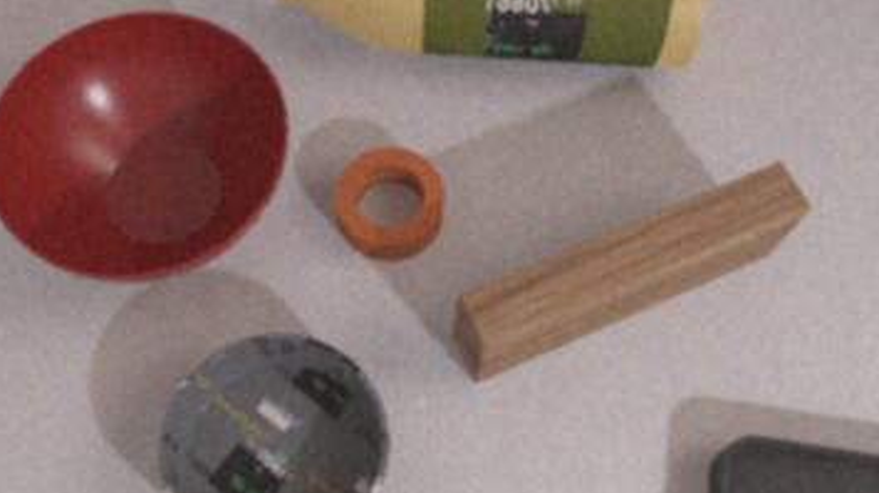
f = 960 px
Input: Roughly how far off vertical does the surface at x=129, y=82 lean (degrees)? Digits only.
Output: 40
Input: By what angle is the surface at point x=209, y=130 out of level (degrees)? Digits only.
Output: 41
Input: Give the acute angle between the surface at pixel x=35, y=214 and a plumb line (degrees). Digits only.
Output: 34
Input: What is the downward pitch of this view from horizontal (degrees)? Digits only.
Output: 66
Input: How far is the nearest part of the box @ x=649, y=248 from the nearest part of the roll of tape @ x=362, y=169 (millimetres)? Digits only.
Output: 43
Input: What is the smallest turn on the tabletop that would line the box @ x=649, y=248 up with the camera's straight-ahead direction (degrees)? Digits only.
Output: 61
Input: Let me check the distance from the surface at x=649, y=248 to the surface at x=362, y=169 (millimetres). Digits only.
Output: 135
